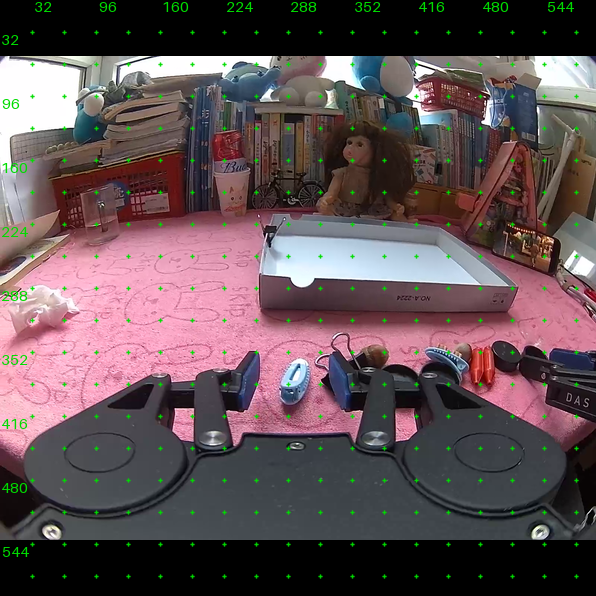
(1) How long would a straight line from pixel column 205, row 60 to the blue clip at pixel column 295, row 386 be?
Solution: 35.3 inches
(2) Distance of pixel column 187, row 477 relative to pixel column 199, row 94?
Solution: 25.7 inches
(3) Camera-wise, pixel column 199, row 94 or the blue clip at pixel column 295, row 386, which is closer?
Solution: the blue clip at pixel column 295, row 386
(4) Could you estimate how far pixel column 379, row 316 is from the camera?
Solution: 10.1 inches
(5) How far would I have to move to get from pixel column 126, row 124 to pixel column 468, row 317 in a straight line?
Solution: 28.4 inches
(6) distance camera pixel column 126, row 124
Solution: 17.8 inches
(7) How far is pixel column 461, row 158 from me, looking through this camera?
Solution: 23.9 inches
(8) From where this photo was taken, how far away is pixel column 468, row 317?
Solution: 10.2 inches
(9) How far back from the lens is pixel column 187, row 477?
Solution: 1.8 inches
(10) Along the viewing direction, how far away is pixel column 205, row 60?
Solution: 22.9 inches
